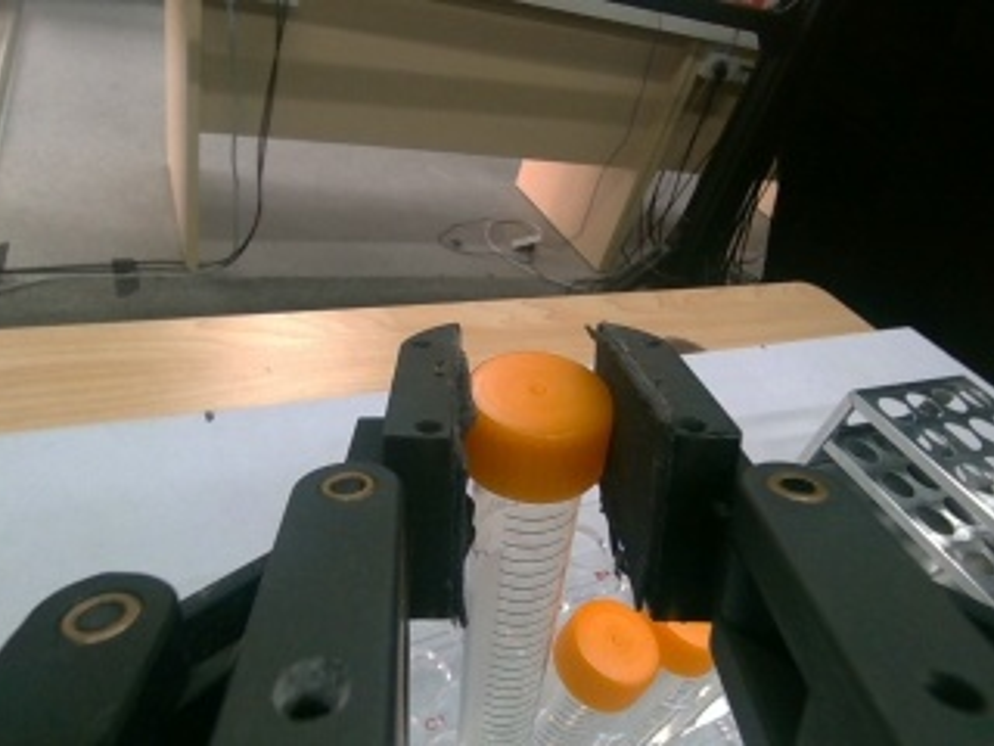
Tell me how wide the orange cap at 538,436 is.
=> Approx. 1.8 centimetres.
